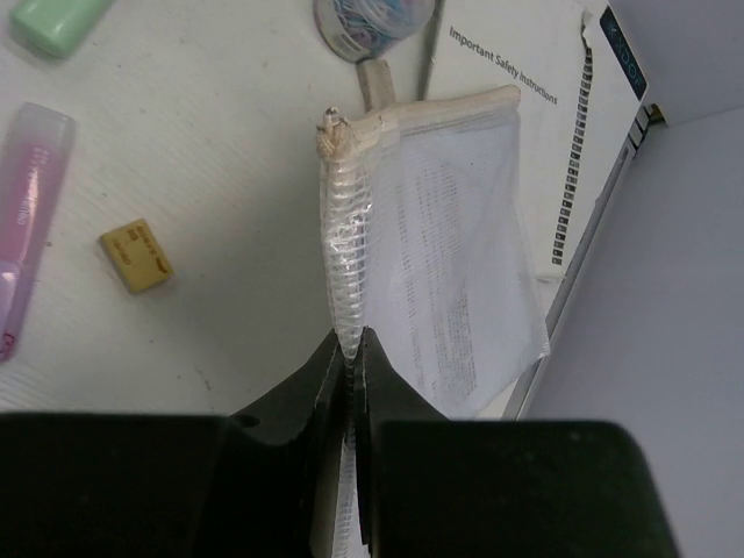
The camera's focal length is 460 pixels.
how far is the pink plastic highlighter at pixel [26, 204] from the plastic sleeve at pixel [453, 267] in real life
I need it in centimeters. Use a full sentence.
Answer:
Taking depth into account, the plastic sleeve at pixel [453, 267] and the pink plastic highlighter at pixel [26, 204] are 24.0cm apart.
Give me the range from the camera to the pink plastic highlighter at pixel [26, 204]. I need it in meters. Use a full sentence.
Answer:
In camera coordinates, the pink plastic highlighter at pixel [26, 204] has a depth of 0.210m.
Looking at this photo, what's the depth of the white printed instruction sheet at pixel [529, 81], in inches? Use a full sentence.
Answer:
The estimated depth of the white printed instruction sheet at pixel [529, 81] from the camera is 15.2in.
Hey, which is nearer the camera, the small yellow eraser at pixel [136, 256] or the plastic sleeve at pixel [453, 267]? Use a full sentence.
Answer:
Of the small yellow eraser at pixel [136, 256] and the plastic sleeve at pixel [453, 267], the shallower in depth is the small yellow eraser.
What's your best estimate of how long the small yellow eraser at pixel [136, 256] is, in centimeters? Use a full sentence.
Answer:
Measured end to end, the small yellow eraser at pixel [136, 256] is approximately 3.3cm.
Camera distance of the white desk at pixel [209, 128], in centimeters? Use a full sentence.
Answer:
The distance from the camera to the white desk at pixel [209, 128] is 25.7cm.
